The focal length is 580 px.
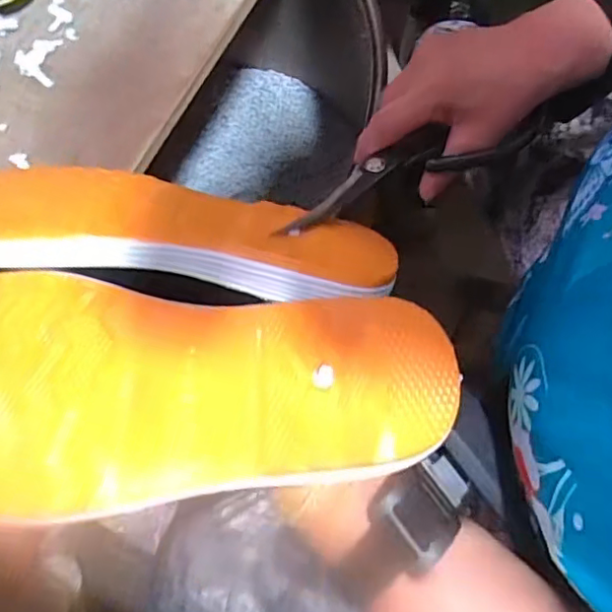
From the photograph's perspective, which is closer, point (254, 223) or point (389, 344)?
point (389, 344)

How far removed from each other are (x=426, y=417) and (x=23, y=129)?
14.65 inches

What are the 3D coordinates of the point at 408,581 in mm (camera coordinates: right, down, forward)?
(48, 117, 283)

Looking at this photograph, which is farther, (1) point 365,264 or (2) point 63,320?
(1) point 365,264

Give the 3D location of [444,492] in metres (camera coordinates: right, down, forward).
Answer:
(0.071, 0.089, 0.307)

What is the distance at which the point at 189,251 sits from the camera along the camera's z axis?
286 mm

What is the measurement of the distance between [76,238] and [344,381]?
138mm

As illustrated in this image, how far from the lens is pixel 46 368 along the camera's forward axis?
0.254m

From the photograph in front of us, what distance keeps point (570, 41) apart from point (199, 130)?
748mm

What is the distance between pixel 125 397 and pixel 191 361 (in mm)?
27

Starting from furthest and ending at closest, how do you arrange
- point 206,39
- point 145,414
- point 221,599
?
point 221,599 → point 206,39 → point 145,414

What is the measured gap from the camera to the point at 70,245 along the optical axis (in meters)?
0.278

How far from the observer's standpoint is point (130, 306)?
265 mm

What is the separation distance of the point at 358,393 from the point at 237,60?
2.540 feet

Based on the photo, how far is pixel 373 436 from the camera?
0.249 metres

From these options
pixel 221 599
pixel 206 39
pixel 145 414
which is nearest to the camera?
pixel 145 414

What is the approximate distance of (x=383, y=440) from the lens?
0.248m

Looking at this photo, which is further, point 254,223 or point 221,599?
point 221,599

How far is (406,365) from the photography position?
0.847 ft

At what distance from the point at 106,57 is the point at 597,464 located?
43.2 cm

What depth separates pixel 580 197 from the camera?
0.291 metres

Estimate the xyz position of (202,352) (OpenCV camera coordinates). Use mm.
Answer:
(-42, 16, 259)

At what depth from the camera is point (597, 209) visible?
0.897 feet
